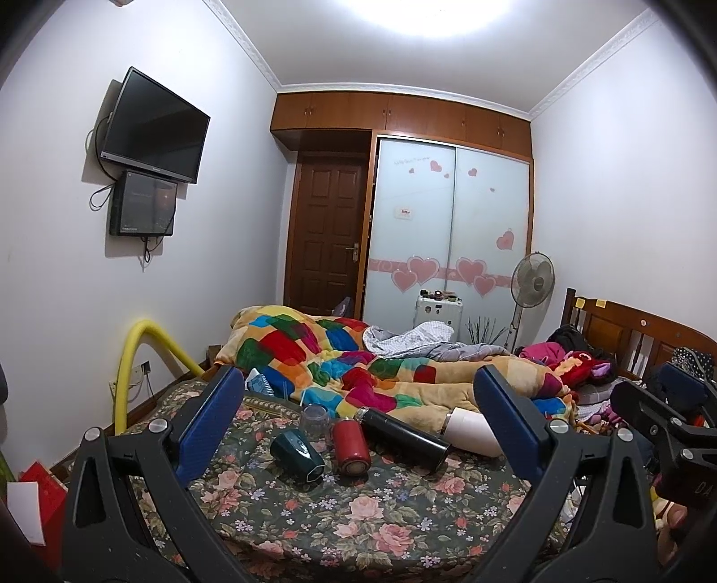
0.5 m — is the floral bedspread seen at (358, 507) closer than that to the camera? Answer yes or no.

yes

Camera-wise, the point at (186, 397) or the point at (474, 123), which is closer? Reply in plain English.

Out of the point at (186, 397) and the point at (474, 123), closest to the camera is the point at (186, 397).

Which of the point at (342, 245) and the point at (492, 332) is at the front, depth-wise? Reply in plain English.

In the depth comparison of the point at (342, 245) and the point at (492, 332), the closer one is the point at (492, 332).

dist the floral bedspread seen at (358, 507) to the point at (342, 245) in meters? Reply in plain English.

The estimated distance from the point at (342, 245) to the floral bedspread seen at (358, 507) is 2.77 m.

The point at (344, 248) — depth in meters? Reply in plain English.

From the lens, the point at (344, 248) is about 2.98 m away.

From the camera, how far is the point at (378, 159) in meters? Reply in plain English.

Relative to the camera, the point at (378, 159) sits at a depth of 2.28 m.

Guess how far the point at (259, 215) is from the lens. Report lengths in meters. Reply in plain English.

From the lens, the point at (259, 215) is about 2.45 m away.

